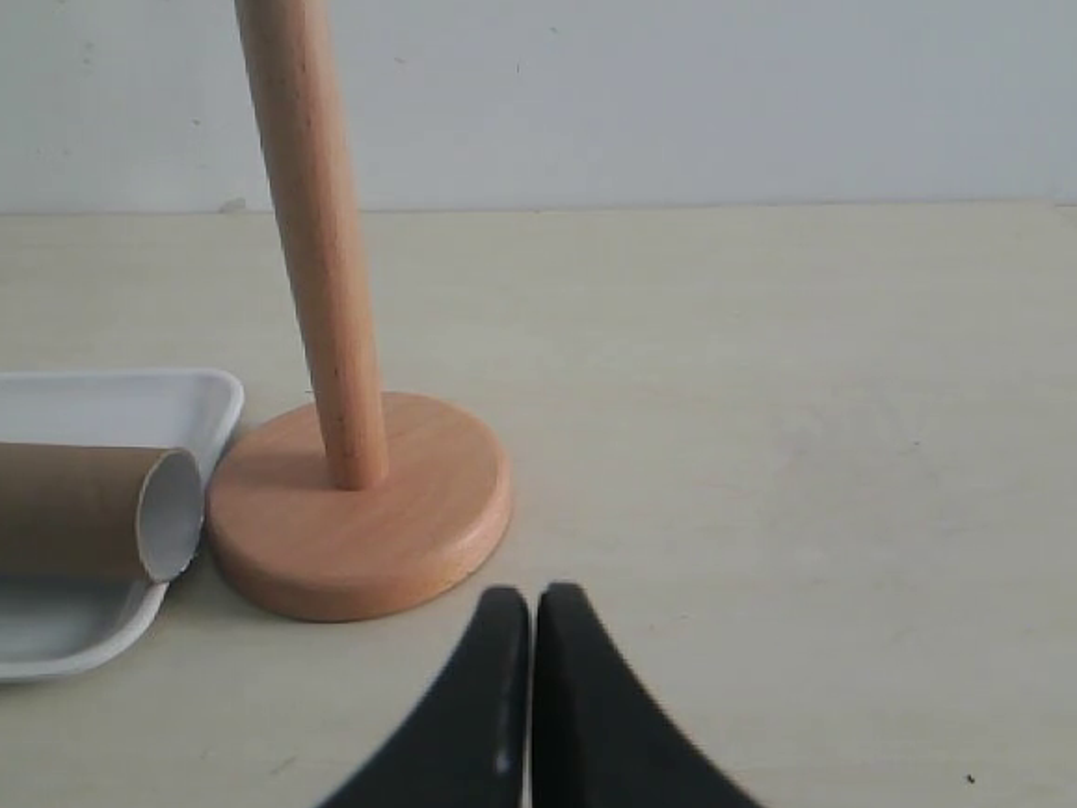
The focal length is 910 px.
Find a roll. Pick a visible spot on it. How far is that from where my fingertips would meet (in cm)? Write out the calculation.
Where the fingertips would meet: pixel (536, 649), depth ≈ 12.0 cm
Roll: pixel (53, 511), depth ≈ 32.8 cm
Ahead = object depth - fingertip depth = 32.8 - 12.0 = 20.8 cm
Right of the fingertips ≈ -17.2 cm
Down from the fingertips ≈ 0.5 cm
Straight-line distance = sqrt(ahead^2 + right^2 + down^2) = sqrt(20.8^2 + (-17.2)^2 + 0.5^2) = 27.0 cm
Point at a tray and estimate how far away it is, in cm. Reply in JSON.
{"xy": [15, 630], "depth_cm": 34.7}
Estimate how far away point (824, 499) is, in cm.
40.2
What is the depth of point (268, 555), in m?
0.351
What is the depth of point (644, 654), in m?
0.333
